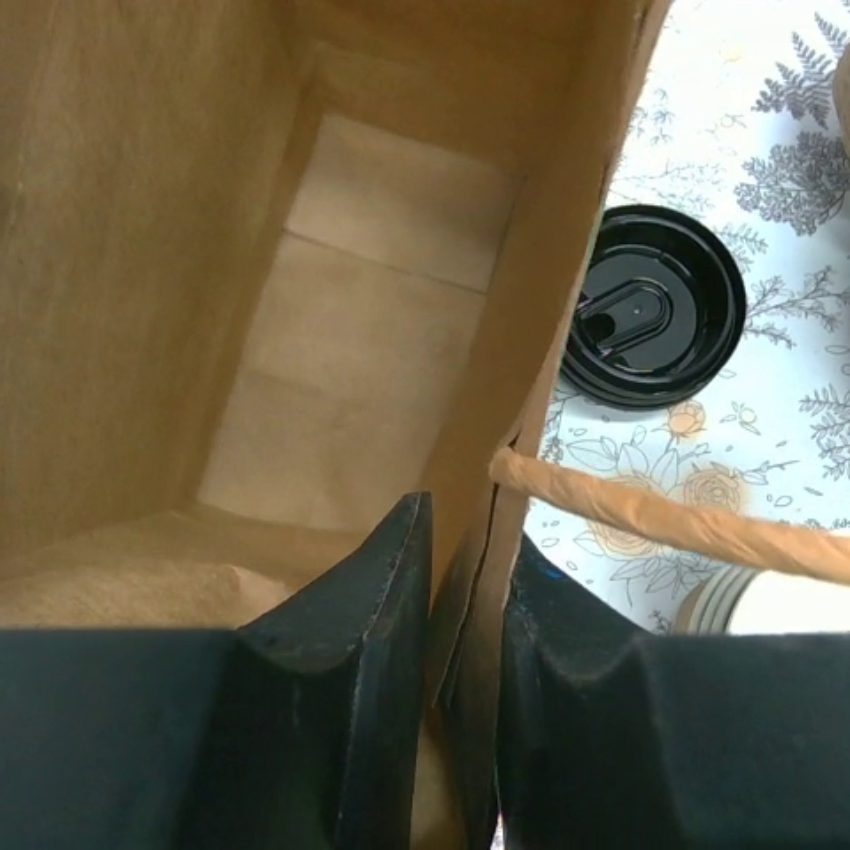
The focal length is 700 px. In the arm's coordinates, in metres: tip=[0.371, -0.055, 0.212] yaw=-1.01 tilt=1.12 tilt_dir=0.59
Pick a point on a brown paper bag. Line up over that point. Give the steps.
Brown paper bag: at (248, 255)
Going straight down, the gripper lands at: (481, 564)
Gap right in the image: about -0.088 m
Gap up in the image: about 0.113 m
Image right, in the arm's axes = (cos(yaw), sin(yaw)) = (cos(-1.01), sin(-1.01)) = (0.532, -0.847)
Image up, in the arm's axes = (-sin(yaw), cos(yaw)) = (0.847, 0.532)
Move = gap right * image right + gap up * image up = -0.088 * (0.532, -0.847) + 0.113 * (0.847, 0.532) = (0.049, 0.135) m
Target = tip + move = (0.371, -0.055) + (0.049, 0.135) = (0.420, 0.080) m
Length of the move = sqrt(0.049^2 + 0.135^2) = 0.144 m
Lined up before the move (within 0.02 m)? 0.144 >= 0.02, so no
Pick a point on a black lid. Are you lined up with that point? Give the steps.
Black lid: at (661, 309)
Going straight down, the gripper lands at: (481, 564)
Gap right in the image: about 0.086 m
Gap up in the image: about 0.116 m
Image right, in the arm's axes = (cos(yaw), sin(yaw)) = (cos(-1.01), sin(-1.01)) = (0.532, -0.847)
Image up, in the arm's axes = (-sin(yaw), cos(yaw)) = (0.847, 0.532)
Move = gap right * image right + gap up * image up = 0.086 * (0.532, -0.847) + 0.116 * (0.847, 0.532) = (0.144, -0.011) m
Target = tip + move = (0.371, -0.055) + (0.144, -0.011) = (0.515, -0.066) m
Length of the move = sqrt(0.144^2 + (-0.011)^2) = 0.144 m
Lined up (within 0.02 m)? 0.144 >= 0.02, so no
